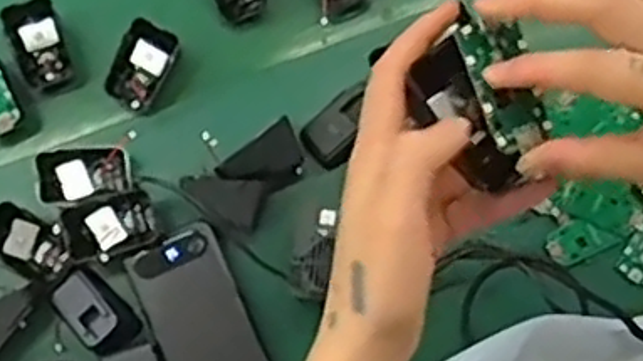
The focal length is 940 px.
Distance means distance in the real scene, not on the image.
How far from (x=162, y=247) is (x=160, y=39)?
0.168 m

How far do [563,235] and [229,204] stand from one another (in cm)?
26.0

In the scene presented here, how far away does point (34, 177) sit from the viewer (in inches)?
27.99

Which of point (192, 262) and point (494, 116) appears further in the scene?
point (192, 262)

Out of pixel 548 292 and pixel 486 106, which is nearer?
pixel 486 106

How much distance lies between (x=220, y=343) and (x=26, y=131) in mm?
239

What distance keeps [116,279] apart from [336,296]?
0.370m

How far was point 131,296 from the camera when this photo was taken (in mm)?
724

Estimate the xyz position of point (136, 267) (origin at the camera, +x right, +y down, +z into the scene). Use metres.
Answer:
(-0.140, 0.066, 0.714)

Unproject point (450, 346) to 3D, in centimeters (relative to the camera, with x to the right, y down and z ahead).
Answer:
(9.6, 12.4, 70.1)

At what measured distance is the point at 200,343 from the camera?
0.713 m

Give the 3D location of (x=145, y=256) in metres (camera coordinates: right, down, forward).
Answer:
(-0.133, 0.057, 0.712)

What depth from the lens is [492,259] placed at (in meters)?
0.685

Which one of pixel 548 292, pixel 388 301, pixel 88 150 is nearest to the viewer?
pixel 388 301

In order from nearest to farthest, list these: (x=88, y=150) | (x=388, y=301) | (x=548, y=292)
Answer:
(x=388, y=301)
(x=548, y=292)
(x=88, y=150)

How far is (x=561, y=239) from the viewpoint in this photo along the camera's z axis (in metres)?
0.732

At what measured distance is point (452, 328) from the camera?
70.0 cm

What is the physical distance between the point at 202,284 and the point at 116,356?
8.2 centimetres

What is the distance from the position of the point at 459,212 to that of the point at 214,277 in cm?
31.6

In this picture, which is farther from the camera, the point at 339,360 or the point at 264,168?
the point at 264,168

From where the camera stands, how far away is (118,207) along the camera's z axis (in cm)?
72.3

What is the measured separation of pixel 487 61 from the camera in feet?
1.359

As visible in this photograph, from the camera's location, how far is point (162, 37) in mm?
750
